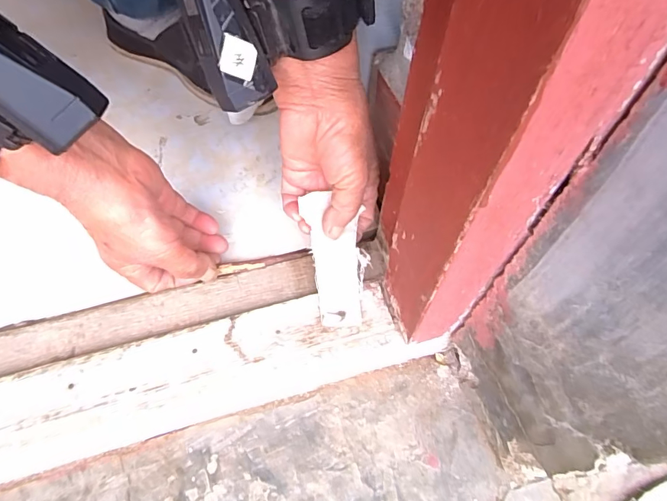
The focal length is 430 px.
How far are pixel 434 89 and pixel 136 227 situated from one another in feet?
0.633

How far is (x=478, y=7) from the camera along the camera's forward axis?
14.3cm

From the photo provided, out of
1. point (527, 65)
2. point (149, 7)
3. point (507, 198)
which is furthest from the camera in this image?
point (149, 7)

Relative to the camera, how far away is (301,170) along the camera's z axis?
31.4 centimetres

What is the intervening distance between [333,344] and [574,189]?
190 mm

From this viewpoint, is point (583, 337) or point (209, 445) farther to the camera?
point (209, 445)

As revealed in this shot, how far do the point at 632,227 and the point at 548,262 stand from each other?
0.050 metres

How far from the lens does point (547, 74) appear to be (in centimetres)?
12.2

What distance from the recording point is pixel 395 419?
32.3 centimetres

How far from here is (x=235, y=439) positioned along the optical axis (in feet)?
1.014

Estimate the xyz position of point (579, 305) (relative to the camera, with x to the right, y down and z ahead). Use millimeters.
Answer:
(110, 24, 192)

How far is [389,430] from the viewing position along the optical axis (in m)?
0.318

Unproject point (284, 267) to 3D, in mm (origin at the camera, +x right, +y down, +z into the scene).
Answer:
(-40, 14, 346)

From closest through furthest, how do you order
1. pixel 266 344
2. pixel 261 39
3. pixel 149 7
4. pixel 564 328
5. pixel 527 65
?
1. pixel 527 65
2. pixel 564 328
3. pixel 261 39
4. pixel 266 344
5. pixel 149 7

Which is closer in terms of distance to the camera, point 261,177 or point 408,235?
point 408,235

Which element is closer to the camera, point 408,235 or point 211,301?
point 408,235

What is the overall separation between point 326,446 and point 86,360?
17.7 centimetres

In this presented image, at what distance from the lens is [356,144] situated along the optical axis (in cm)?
27.7

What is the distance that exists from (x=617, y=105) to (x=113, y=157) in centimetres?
25.3

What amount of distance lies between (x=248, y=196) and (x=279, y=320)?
0.444 ft

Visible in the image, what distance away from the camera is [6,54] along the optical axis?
17.7 centimetres

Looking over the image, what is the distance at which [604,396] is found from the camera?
0.631ft

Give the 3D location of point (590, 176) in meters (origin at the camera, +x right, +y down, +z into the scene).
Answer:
(0.099, -0.028, 0.166)
